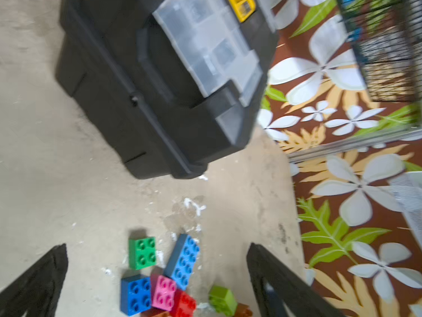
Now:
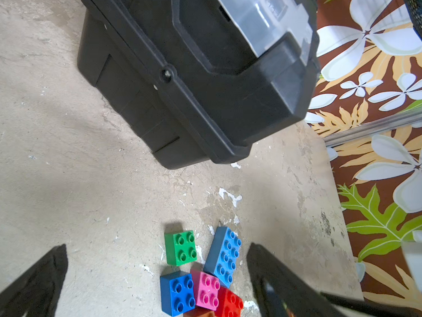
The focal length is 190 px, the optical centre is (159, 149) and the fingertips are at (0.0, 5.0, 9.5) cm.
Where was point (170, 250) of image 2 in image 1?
[132, 254]
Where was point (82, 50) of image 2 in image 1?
[60, 64]
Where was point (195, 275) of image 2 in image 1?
[153, 278]
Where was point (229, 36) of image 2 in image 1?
[186, 75]
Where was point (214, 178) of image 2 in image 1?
[180, 188]
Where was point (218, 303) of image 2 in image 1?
[173, 304]
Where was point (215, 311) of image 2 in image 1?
[170, 311]
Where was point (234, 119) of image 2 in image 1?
[190, 143]
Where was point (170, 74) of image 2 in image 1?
[137, 99]
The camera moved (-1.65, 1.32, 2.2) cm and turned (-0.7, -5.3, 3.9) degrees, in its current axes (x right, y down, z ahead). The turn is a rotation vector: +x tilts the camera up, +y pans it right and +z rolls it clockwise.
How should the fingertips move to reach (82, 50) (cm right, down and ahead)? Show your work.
Match in image 1: (60, 64)
Lens distortion: small
Corrected for the turn = (60, 64) rotated by (0.7, 5.3, -3.9) degrees = (76, 71)
Parallax in y = 71 − 50 = 21 px
Pixels from centre = 71 − 149 = -78 px
Depth = (focal length × move down − pixels from centre × move ahead) ÷ parallax = (190 × 1.32 − (-78) × 2.2) ÷ 21 = (250.8 − (-171.6)) ÷ 21 = 422.4 ÷ 21 = 20.1 cm
Right of the camera ≈ -8.2 cm
Down from the camera ≈ -9.7 cm
From the fingertips = (right, down, depth) − fingertips = (-8.2, -9.7, 20.1) − (0.0, 5.0, 9.5) = (-8.2, -14.7, 10.6) cm
Between the fingers? no
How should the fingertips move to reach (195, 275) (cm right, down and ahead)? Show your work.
Match in image 1: (153, 278)
Lens distortion: small
Corrected for the turn = (153, 278) rotated by (0.7, 5.3, -3.9) degrees = (179, 275)
Parallax in x = 179 − 195 = -16 px
Pixels from centre = 179 − 159 = 20 px
Depth = (focal length × move right − pixels from centre × move ahead) ÷ parallax = (190 × (-1.65) − 20 × 2.2) ÷ (-16) = (-313.5 − 44) ÷ (-16) = -357.5 ÷ (-16) = 22.3 cm
Right of the camera ≈ 4.2 cm
Down from the camera ≈ 13.9 cm
From the fingertips = (right, down, depth) − fingertips = (4.2, 13.9, 22.3) − (0.0, 5.0, 9.5) = (4.2, 8.9, 12.8) cm
Between the fingers? no
